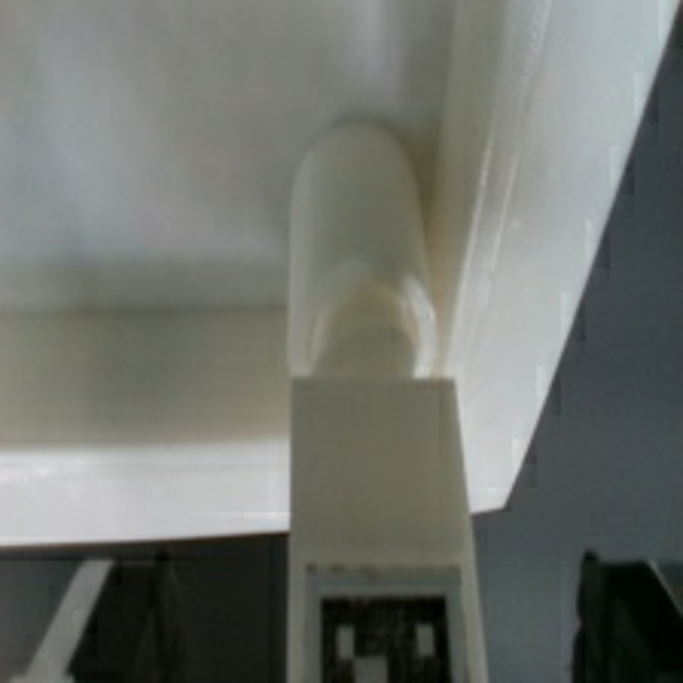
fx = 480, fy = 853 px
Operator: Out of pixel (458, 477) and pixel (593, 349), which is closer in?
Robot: Of pixel (458, 477) and pixel (593, 349), the shallower in depth is pixel (458, 477).
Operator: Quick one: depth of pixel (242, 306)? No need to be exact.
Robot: From the viewpoint of this photo, pixel (242, 306) is 0.13 meters away.
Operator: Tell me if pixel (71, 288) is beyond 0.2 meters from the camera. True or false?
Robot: False
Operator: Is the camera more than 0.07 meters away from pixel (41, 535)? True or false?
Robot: True
